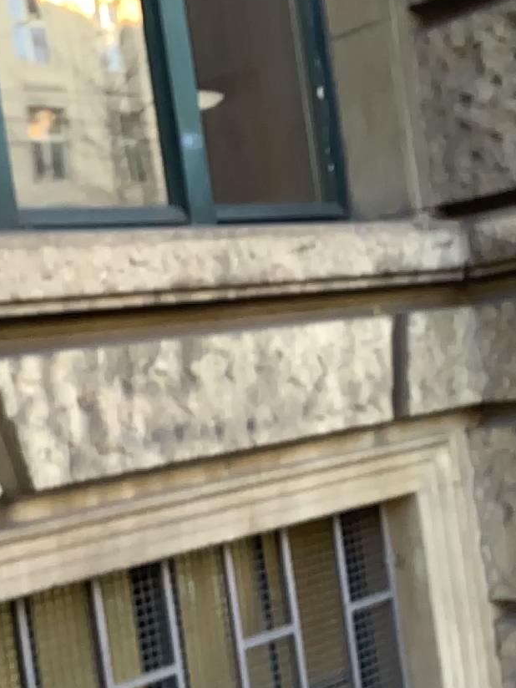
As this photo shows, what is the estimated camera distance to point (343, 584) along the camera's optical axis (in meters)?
3.23

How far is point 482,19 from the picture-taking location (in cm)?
325

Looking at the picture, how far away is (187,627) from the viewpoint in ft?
9.51

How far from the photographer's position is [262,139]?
465 cm

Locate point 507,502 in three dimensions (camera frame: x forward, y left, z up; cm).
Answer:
(334, -63, -40)

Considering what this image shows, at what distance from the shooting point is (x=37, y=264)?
2.39 meters

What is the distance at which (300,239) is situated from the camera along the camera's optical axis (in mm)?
2956

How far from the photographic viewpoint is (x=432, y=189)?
3336mm

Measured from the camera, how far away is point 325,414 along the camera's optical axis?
3018 millimetres

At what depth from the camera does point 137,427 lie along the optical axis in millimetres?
2651
